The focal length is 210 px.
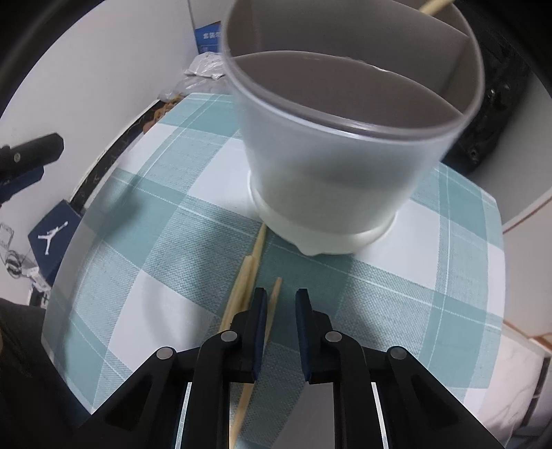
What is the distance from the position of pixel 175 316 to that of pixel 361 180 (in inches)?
5.37

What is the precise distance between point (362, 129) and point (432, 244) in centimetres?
14.7

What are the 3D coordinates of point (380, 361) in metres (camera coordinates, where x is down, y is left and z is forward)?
(0.049, -0.039, 0.069)

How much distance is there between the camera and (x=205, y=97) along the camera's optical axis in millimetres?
222

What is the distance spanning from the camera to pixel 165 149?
0.184 metres

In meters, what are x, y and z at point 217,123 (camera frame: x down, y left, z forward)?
(-0.126, 0.071, 0.199)

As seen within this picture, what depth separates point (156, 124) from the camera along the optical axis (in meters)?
0.203

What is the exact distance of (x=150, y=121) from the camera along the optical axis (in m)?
0.817

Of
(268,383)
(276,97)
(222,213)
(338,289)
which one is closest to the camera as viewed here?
(276,97)

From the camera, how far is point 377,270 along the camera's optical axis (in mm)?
141

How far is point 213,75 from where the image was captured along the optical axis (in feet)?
2.524

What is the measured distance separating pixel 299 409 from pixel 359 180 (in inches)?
5.26

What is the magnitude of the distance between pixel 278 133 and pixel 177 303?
0.408 ft

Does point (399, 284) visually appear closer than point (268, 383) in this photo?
No

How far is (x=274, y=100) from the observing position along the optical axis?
0.177ft

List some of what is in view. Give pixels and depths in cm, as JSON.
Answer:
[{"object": "teal checked tablecloth", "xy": [172, 241], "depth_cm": 14.7}, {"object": "grey divided utensil holder", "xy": [349, 137], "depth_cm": 5.3}]

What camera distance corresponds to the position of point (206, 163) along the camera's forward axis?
6.91 inches

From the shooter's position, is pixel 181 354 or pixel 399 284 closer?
pixel 181 354
